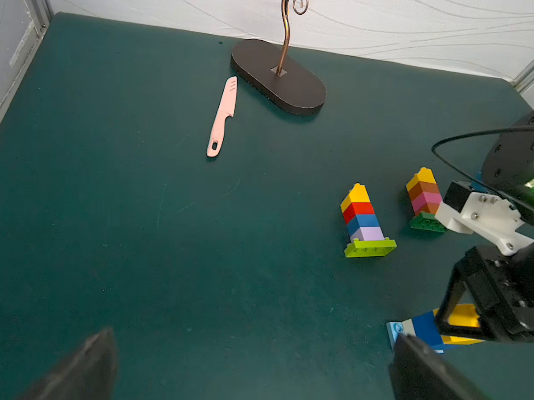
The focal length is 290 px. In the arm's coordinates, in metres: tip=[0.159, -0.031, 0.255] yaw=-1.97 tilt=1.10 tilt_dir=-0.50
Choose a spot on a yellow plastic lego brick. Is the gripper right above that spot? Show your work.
Yellow plastic lego brick: pixel (359, 196)
Spot straight below the gripper: (208, 390)
Gap right in the picture ≈ 0.199 m
Gap up in the picture ≈ 0.225 m
Picture right, in the arm's axes = (cos(yaw), sin(yaw)) = (cos(-1.97), sin(-1.97)) = (-0.389, -0.921)
Picture up, in the arm's axes = (-sin(yaw), cos(yaw)) = (0.921, -0.389)
Move = gap right × picture right + gap up × picture up = 0.199 × (-0.389, -0.921) + 0.225 × (0.921, -0.389) = (0.130, -0.271) m
Target = tip + move = (0.159, -0.031) + (0.130, -0.271) = (0.289, -0.302) m
Distance to move = √(0.130² + (-0.271)²) = 0.301 m
Lined up (within 0.02 m)? 0.301 ≥ 0.02, so no
